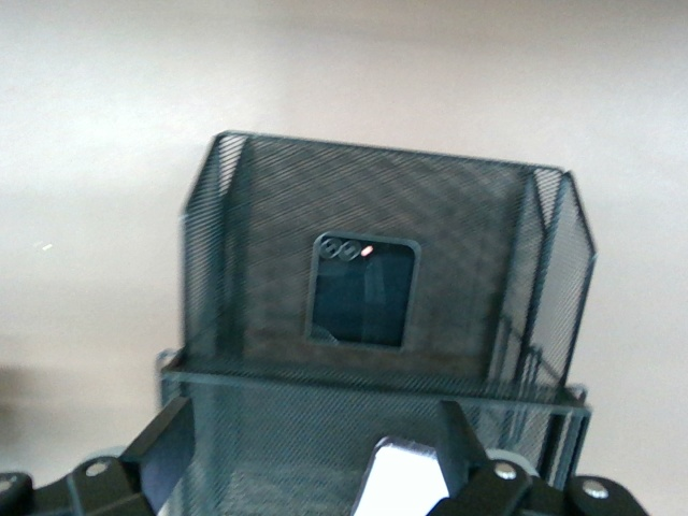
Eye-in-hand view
The scene depth at the basket at <215, 246> is 29.3 cm.
Along the camera's viewing axis, the lilac phone at <403, 483> is 25.9 cm out.
The z-distance from the camera to pixel <515, 221> is 35.9 cm.
Measured from the camera, pixel <71, 253> is 37.1 cm away.
Measured from the camera, pixel <545, 51> is 32.9 cm away.
By my estimate, pixel <249, 377> is 23.8 cm from the camera.
Between pixel <501, 468> and pixel <525, 84>, the nearer to the camera turns out to be pixel <501, 468>.
